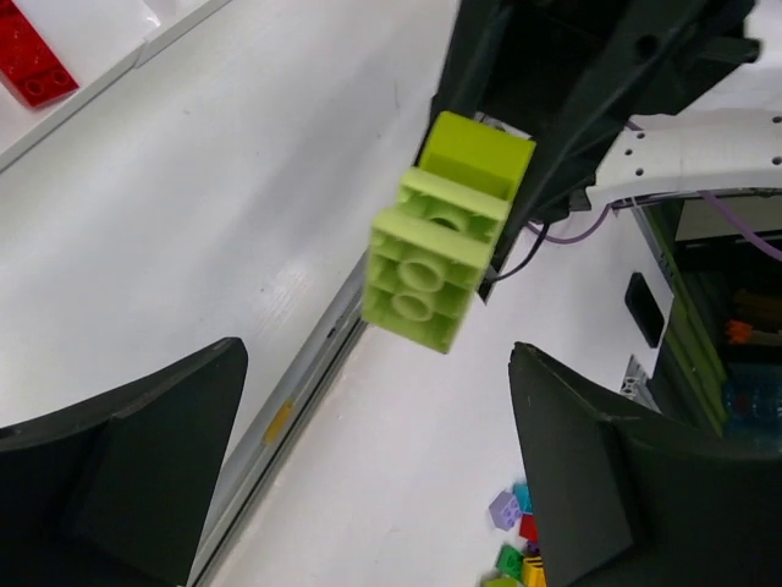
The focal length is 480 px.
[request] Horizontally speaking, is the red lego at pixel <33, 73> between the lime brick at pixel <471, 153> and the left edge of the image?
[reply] yes
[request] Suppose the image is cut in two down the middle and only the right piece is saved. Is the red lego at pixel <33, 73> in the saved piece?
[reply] no
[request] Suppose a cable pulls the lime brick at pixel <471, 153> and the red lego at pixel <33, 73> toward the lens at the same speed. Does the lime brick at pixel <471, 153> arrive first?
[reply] yes
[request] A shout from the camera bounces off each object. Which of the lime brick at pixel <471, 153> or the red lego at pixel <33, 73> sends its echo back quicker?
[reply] the lime brick
